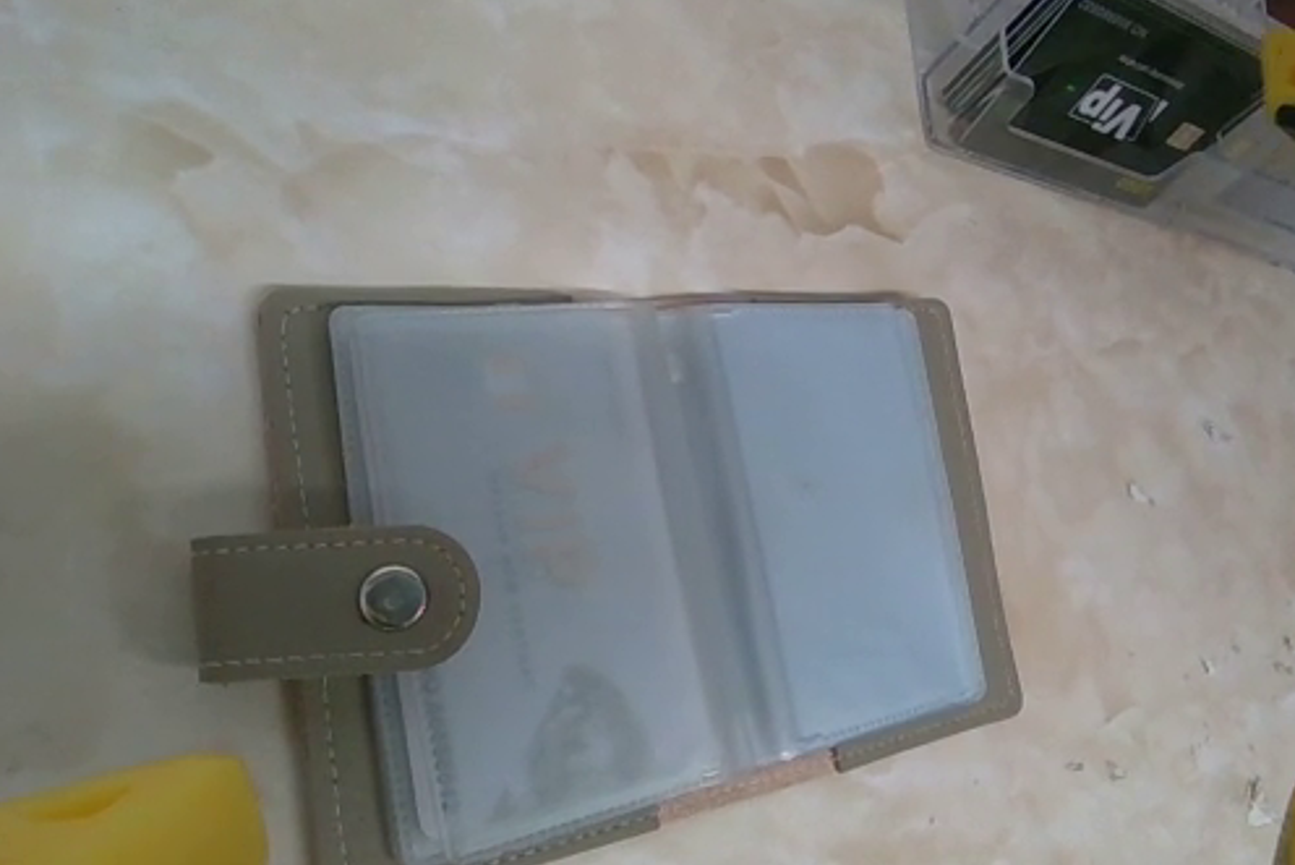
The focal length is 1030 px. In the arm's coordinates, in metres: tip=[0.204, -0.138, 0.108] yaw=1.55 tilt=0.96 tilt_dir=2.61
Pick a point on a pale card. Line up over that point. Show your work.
Pale card: pixel (549, 591)
Going straight down, the gripper lands at: (443, 805)
Error right in the image ≈ 0.014 m
Error up in the image ≈ 0.036 m
Image right, in the arm's axes = (cos(yaw), sin(yaw)) = (cos(1.55), sin(1.55)) = (0.021, 1.000)
Image up, in the arm's axes = (-sin(yaw), cos(yaw)) = (-1.000, 0.021)
Move = error right × image right + error up × image up = 0.014 × (0.021, 1.000) + 0.036 × (-1.000, 0.021) = (-0.036, 0.015) m
Goal = tip + move = (0.204, -0.138) + (-0.036, 0.015) = (0.168, -0.123) m
Length of the move = √((-0.036)² + 0.015²) = 0.039 m
Lined up before the move (within 0.02 m)? 0.039 ≥ 0.02, so no
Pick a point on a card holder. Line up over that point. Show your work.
Card holder: pixel (638, 591)
Going straight down, the gripper lands at: (443, 805)
Error right in the image ≈ 0.031 m
Error up in the image ≈ 0.038 m
Image right, in the arm's axes = (cos(yaw), sin(yaw)) = (cos(1.55), sin(1.55)) = (0.021, 1.000)
Image up, in the arm's axes = (-sin(yaw), cos(yaw)) = (-1.000, 0.021)
Move = error right × image right + error up × image up = 0.031 × (0.021, 1.000) + 0.038 × (-1.000, 0.021) = (-0.037, 0.032) m
Goal = tip + move = (0.204, -0.138) + (-0.037, 0.032) = (0.167, -0.106) m
Length of the move = √((-0.037)² + 0.032²) = 0.049 m
Lined up before the move (within 0.02 m)? 0.049 ≥ 0.02, so no
